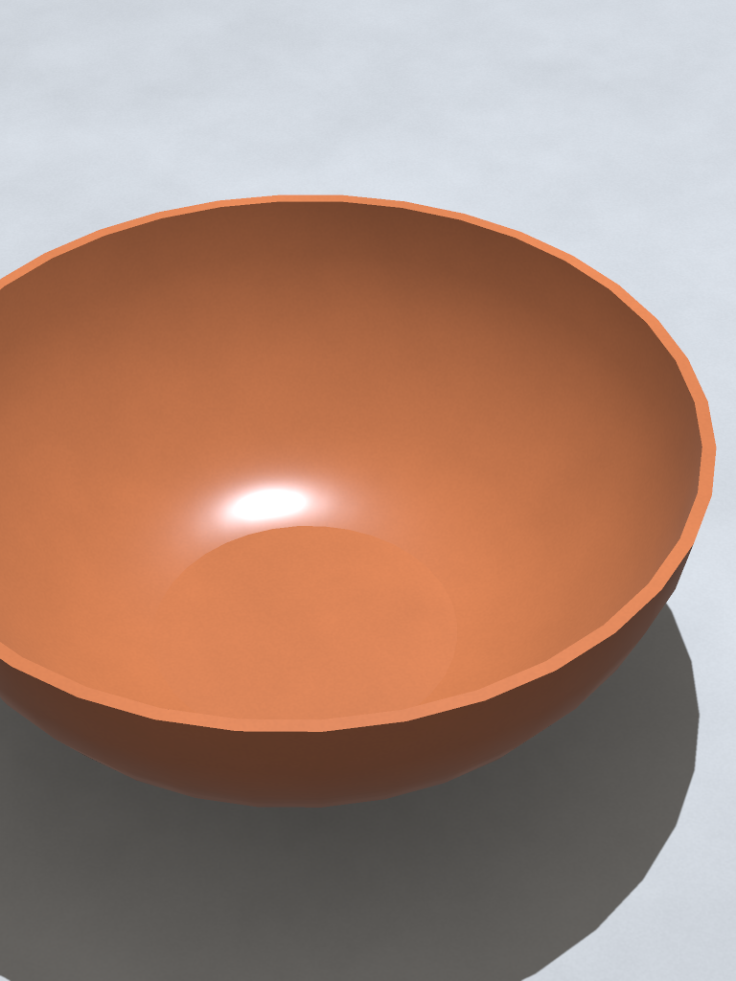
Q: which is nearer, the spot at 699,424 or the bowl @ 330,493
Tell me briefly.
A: Looks like the spot at 699,424.
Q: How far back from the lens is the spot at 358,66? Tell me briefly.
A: Around 69.1 centimetres.
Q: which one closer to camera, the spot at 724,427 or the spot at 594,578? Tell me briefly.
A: Should be the spot at 594,578.
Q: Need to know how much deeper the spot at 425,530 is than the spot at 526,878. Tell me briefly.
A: Around 7.4 centimetres deeper.
